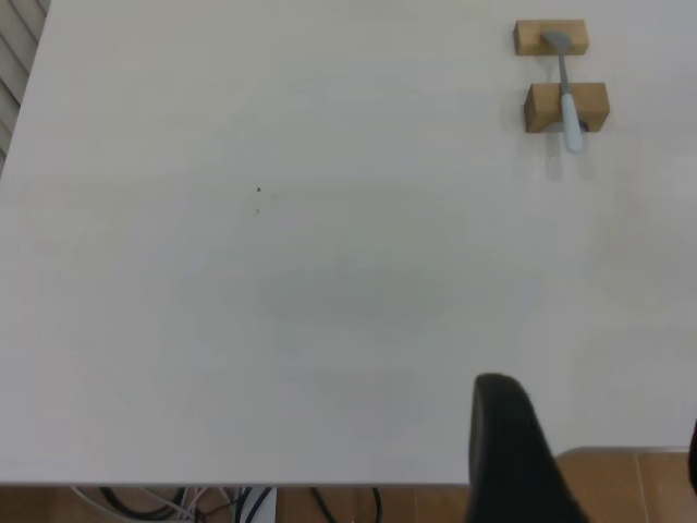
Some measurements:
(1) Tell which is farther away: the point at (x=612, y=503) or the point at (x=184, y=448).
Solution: The point at (x=612, y=503).
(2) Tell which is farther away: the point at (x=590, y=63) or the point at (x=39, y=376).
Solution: The point at (x=590, y=63).
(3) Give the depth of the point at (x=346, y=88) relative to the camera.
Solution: Somewhere near 60 cm.
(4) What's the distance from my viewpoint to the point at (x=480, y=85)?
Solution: It's roughly 60 cm from the lens.
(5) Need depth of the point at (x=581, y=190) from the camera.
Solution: It's 55 cm away.
